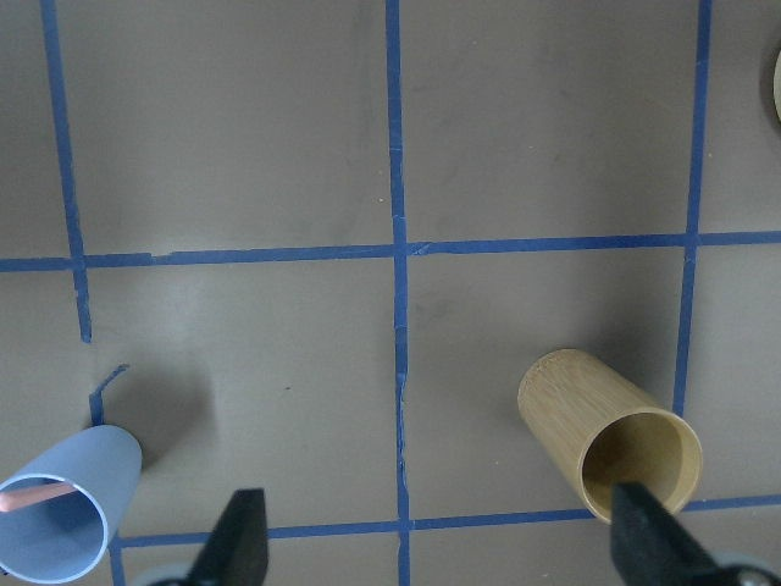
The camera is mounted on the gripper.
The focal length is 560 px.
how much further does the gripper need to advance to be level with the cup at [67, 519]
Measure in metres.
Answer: 0.243
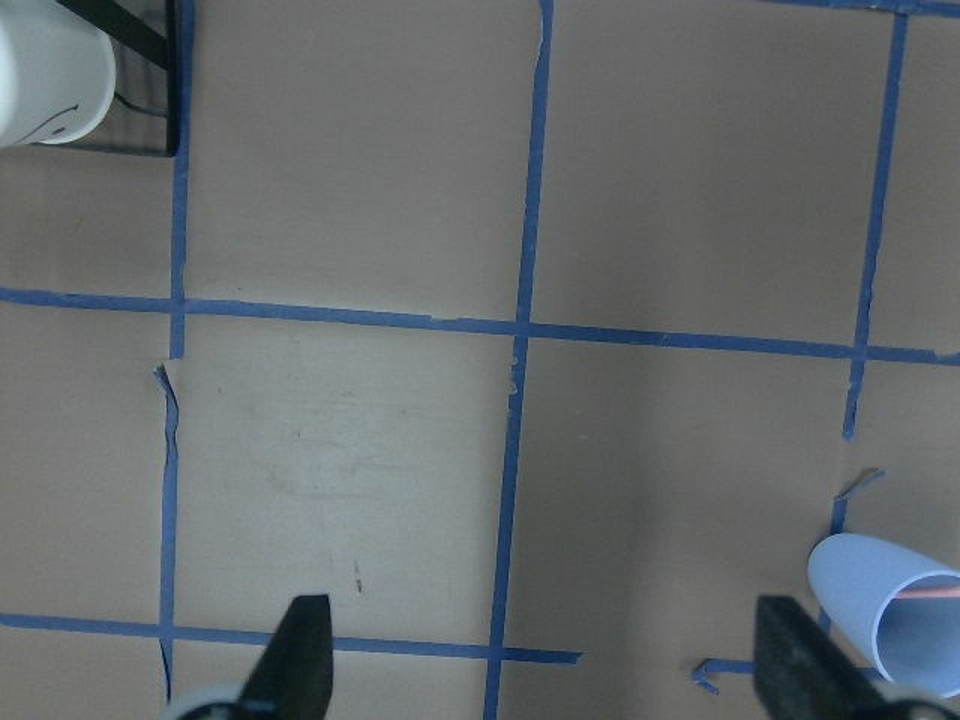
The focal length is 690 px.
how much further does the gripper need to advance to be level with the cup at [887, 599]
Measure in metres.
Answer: 0.234
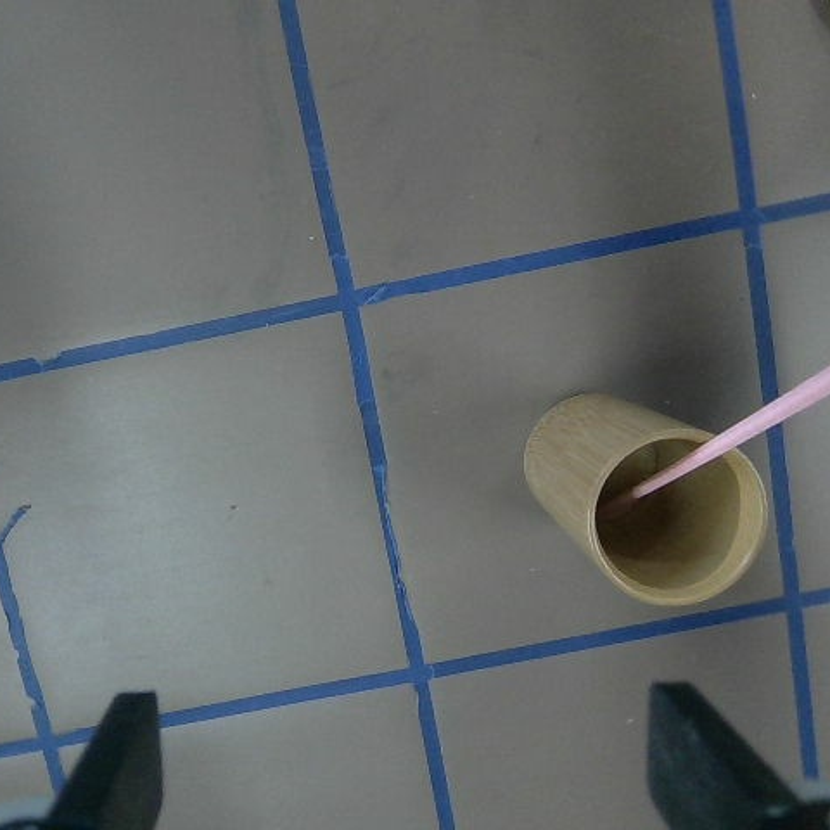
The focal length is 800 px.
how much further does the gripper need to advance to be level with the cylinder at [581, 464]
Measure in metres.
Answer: 0.227
